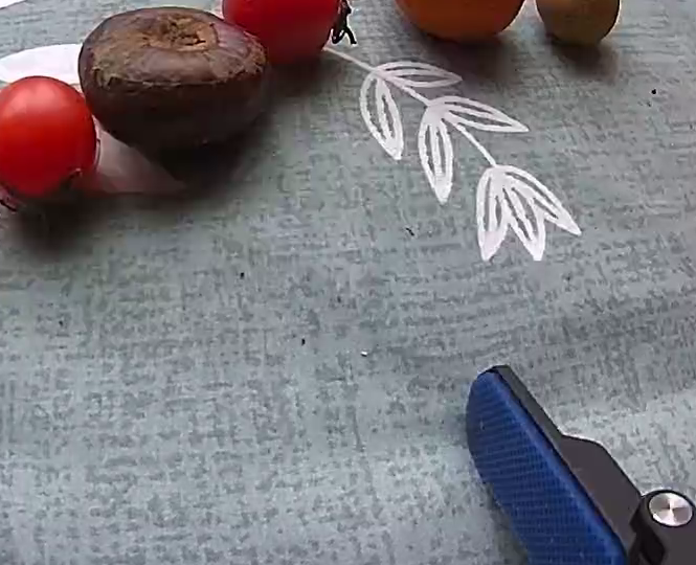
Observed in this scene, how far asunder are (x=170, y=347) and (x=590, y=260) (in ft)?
0.309

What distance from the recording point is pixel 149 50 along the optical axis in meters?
0.122

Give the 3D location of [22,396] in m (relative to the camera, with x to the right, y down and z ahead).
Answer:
(-0.058, 0.022, 0.106)

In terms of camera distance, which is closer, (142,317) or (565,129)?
(142,317)

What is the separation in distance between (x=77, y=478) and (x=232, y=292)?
4.7cm

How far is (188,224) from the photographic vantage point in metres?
0.131

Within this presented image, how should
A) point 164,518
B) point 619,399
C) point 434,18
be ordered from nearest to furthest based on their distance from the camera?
point 164,518
point 619,399
point 434,18

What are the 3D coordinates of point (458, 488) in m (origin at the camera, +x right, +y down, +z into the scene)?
(0.021, 0.037, 0.112)

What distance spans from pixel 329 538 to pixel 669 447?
2.87 inches

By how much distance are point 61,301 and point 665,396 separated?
128 millimetres

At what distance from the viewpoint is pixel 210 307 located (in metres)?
0.122

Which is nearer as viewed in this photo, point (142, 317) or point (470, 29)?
point (142, 317)

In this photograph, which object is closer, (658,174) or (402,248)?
(402,248)

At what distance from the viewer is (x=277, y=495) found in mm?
106

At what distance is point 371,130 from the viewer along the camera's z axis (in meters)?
0.150

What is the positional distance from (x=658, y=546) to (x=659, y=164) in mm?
118

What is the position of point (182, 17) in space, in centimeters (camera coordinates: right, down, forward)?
(-3.6, -6.0, 13.3)

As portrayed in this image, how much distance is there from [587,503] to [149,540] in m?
0.069

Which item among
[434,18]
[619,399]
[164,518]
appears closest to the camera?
[164,518]

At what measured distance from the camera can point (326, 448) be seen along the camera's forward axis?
112 mm

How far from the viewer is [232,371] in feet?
0.381

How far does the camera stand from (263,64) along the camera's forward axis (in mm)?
134

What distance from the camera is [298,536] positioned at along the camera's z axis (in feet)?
0.337
